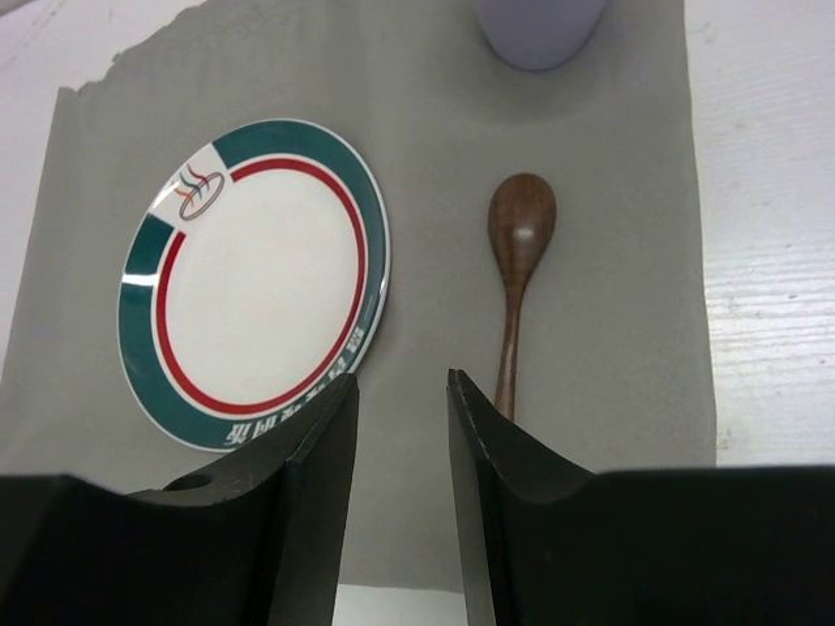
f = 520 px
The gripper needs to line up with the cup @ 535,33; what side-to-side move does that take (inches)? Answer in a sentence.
Measured sideways from the fingers, the position of the cup @ 535,33 is 2.3 in to the right.

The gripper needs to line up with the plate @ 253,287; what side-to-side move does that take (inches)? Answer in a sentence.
Measured sideways from the fingers, the position of the plate @ 253,287 is 3.8 in to the left.

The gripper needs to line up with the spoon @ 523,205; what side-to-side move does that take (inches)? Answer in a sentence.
Measured sideways from the fingers, the position of the spoon @ 523,205 is 2.2 in to the right.

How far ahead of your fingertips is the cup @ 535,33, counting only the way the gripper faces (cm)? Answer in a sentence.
Ignoring sideways offset, the cup @ 535,33 is ahead of the fingertips along the tool axis by 17.0 cm.

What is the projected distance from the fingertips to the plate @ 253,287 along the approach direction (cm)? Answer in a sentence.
To be level with the plate @ 253,287, the gripper must still advance 13.6 cm.

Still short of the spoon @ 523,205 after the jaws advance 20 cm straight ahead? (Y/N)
N

